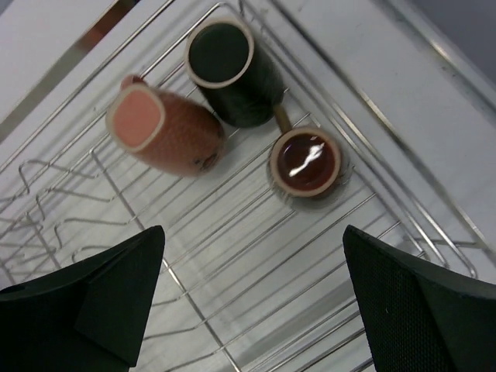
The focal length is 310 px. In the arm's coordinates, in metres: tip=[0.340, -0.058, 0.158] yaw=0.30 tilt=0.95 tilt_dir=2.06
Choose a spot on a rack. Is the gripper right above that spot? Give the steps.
Rack: pixel (232, 256)
Where the gripper would land: (291, 216)
Error right in the image ≈ -0.057 m
Error up in the image ≈ -0.040 m
Image right, in the arm's axes = (cos(yaw), sin(yaw)) = (cos(0.30), sin(0.30)) = (0.955, 0.296)
Image up, in the arm's axes = (-sin(yaw), cos(yaw)) = (-0.296, 0.955)
Move = error right × image right + error up × image up = -0.057 × (0.955, 0.296) + (-0.040) × (-0.296, 0.955) = (-0.043, -0.055) m
Goal = tip + move = (0.340, -0.058) + (-0.043, -0.055) = (0.297, -0.113) m
Distance to move = √((-0.043)² + (-0.055)²) = 0.070 m
Lined up (within 0.02 m)? 0.070 ≥ 0.02, so no
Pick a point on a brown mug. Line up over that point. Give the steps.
Brown mug: pixel (305, 163)
Where the gripper would land: (291, 216)
Error right in the image ≈ 0.024 m
Error up in the image ≈ 0.036 m
Image right, in the arm's axes = (cos(yaw), sin(yaw)) = (cos(0.30), sin(0.30)) = (0.955, 0.296)
Image up, in the arm's axes = (-sin(yaw), cos(yaw)) = (-0.296, 0.955)
Move = error right × image right + error up × image up = 0.024 × (0.955, 0.296) + 0.036 × (-0.296, 0.955) = (0.012, 0.041) m
Goal = tip + move = (0.340, -0.058) + (0.012, 0.041) = (0.352, -0.017) m
Distance to move = √(0.012² + 0.041²) = 0.043 m
Lined up before the move (within 0.02 m)? 0.043 ≥ 0.02, so no
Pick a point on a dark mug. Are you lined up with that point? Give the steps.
Dark mug: pixel (232, 66)
Where the gripper would land: (291, 216)
Error right in the image ≈ -0.024 m
Error up in the image ≈ 0.102 m
Image right, in the arm's axes = (cos(yaw), sin(yaw)) = (cos(0.30), sin(0.30)) = (0.955, 0.296)
Image up, in the arm's axes = (-sin(yaw), cos(yaw)) = (-0.296, 0.955)
Move = error right × image right + error up × image up = -0.024 × (0.955, 0.296) + 0.102 × (-0.296, 0.955) = (-0.053, 0.090) m
Goal = tip + move = (0.340, -0.058) + (-0.053, 0.090) = (0.287, 0.032) m
Distance to move = √((-0.053)² + 0.090²) = 0.104 m
Lined up (within 0.02 m)? 0.104 ≥ 0.02, so no
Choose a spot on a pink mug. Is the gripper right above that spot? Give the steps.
Pink mug: pixel (163, 128)
Where the gripper would land: (291, 216)
Error right in the image ≈ -0.069 m
Error up in the image ≈ 0.061 m
Image right, in the arm's axes = (cos(yaw), sin(yaw)) = (cos(0.30), sin(0.30)) = (0.955, 0.296)
Image up, in the arm's axes = (-sin(yaw), cos(yaw)) = (-0.296, 0.955)
Move = error right × image right + error up × image up = -0.069 × (0.955, 0.296) + 0.061 × (-0.296, 0.955) = (-0.084, 0.038) m
Goal = tip + move = (0.340, -0.058) + (-0.084, 0.038) = (0.256, -0.020) m
Distance to move = √((-0.084)² + 0.038²) = 0.092 m
Lined up (within 0.02 m)? 0.092 ≥ 0.02, so no
